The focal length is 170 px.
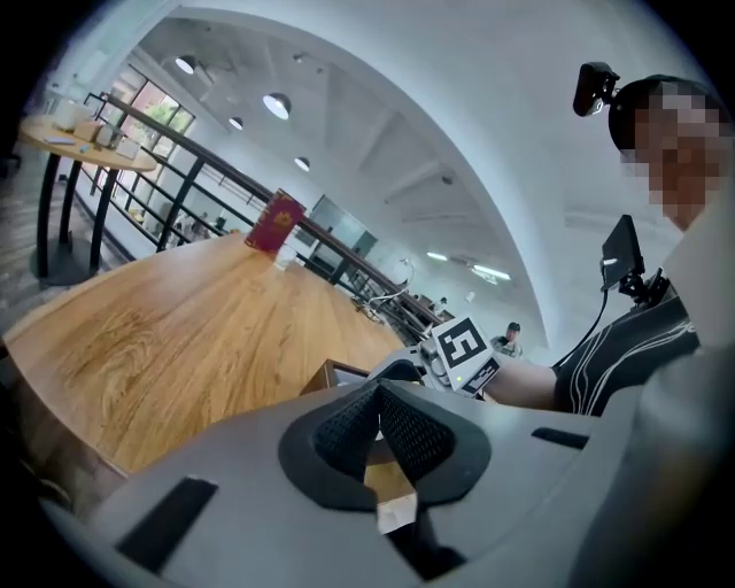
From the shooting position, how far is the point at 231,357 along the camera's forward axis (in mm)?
226

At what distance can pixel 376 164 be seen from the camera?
14.278 ft

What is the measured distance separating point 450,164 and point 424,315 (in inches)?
56.08

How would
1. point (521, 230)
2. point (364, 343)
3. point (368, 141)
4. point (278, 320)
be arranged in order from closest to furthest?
point (278, 320) < point (364, 343) < point (521, 230) < point (368, 141)

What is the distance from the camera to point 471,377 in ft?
0.551

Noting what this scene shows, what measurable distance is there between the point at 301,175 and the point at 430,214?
430.8 cm

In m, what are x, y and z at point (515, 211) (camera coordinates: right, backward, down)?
(1.532, -1.452, -0.886)

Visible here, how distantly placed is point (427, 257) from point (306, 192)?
4.870 m

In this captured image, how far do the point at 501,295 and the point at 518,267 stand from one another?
3.079 m

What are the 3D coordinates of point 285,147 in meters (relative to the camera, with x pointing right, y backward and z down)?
(-2.814, -4.265, -4.746)

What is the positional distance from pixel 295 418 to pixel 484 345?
19.8 centimetres

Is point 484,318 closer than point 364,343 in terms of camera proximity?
No

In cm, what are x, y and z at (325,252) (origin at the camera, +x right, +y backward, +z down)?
(-152.8, -545.8, -137.2)

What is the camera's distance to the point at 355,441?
3.00 inches

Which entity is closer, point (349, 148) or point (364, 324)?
point (364, 324)

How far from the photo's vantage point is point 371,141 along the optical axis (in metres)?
3.462

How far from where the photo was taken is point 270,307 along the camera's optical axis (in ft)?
1.393

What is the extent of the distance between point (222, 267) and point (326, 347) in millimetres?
373

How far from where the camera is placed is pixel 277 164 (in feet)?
14.541

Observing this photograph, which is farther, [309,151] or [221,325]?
[309,151]

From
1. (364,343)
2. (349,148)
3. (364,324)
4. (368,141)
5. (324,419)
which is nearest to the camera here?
(324,419)

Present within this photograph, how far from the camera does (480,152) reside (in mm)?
1153

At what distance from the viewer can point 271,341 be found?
328mm
